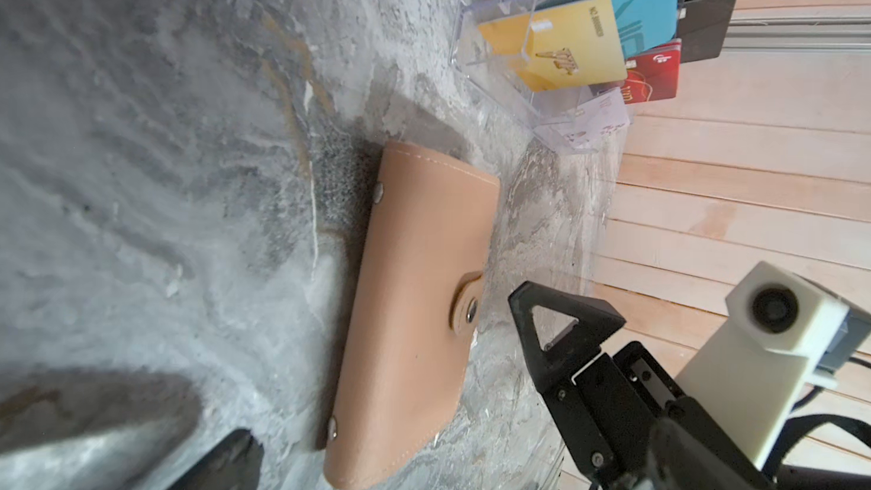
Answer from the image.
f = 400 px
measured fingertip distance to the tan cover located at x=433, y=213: 6 centimeters
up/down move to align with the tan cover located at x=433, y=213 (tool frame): up by 3 centimeters
